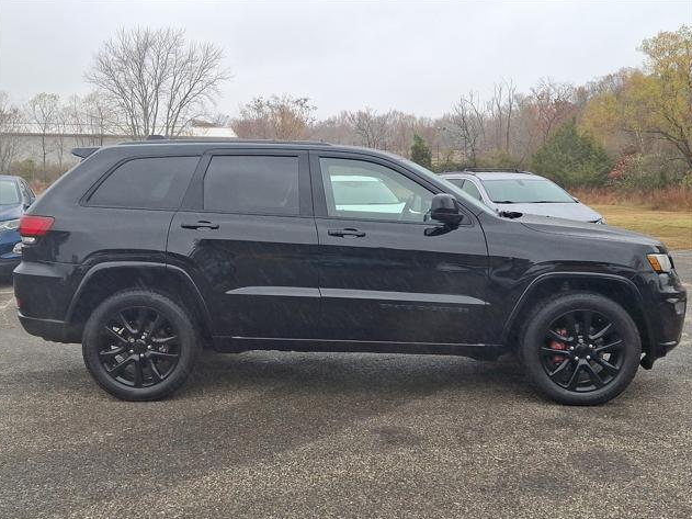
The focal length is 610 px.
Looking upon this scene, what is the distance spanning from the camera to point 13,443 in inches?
140

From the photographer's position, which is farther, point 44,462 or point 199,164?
point 199,164

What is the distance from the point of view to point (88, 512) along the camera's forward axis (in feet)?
9.19

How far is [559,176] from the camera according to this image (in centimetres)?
3941

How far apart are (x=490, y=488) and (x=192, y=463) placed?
1.58 metres

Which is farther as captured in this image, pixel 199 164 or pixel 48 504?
pixel 199 164

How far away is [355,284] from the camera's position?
4.09m

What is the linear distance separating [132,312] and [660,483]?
3365 mm

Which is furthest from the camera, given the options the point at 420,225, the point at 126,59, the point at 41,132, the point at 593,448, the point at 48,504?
the point at 41,132

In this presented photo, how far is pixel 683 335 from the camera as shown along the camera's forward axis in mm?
6119

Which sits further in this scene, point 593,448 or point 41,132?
point 41,132

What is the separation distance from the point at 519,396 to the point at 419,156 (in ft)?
111

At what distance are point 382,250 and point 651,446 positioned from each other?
1986mm

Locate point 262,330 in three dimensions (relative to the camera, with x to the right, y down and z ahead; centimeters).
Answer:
(-57, 49, 417)

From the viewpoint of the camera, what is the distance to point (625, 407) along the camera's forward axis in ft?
13.7

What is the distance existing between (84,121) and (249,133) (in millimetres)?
22856

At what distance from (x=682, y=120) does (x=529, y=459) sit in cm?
3572

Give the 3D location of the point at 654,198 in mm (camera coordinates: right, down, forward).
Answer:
(16411, -3271, 32386)

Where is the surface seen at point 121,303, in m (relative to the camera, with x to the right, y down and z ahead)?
(-1.53, 0.30, 4.14)

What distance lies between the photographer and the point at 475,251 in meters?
4.08

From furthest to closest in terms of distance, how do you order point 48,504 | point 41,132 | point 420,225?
point 41,132 > point 420,225 > point 48,504

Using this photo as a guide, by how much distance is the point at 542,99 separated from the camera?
186ft

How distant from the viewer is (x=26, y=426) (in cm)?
381
